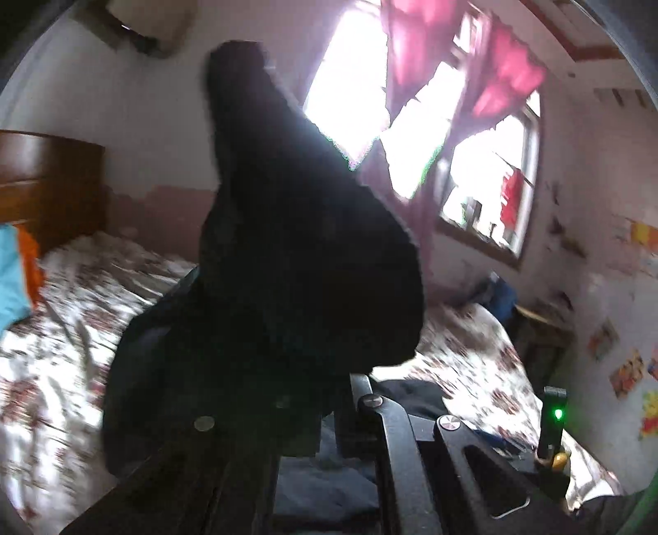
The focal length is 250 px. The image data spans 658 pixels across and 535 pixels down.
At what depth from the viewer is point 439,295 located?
1.375m

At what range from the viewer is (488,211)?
136.8cm

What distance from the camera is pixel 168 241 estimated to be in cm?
102.1

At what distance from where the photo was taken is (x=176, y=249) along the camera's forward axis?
40.90 inches

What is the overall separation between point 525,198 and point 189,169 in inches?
83.16

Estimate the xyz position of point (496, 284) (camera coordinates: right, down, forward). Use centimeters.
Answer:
(102.5, -0.5, 127.2)

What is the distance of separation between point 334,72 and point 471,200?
42.57 inches

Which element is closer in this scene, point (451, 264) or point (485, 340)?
point (485, 340)

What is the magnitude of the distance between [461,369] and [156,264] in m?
1.229

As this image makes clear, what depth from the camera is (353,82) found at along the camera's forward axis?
0.982 m

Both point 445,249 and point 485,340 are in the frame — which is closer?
point 485,340

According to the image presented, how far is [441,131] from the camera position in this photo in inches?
42.84

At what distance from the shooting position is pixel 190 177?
979mm

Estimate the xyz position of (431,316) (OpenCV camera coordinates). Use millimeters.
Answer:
(567, 168, 1273)

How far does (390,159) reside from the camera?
1162 millimetres

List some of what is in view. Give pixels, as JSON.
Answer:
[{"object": "wooden headboard", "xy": [45, 181]}, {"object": "bright window", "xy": [354, 82]}]

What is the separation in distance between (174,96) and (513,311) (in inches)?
84.21

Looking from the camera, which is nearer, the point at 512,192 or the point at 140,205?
the point at 140,205
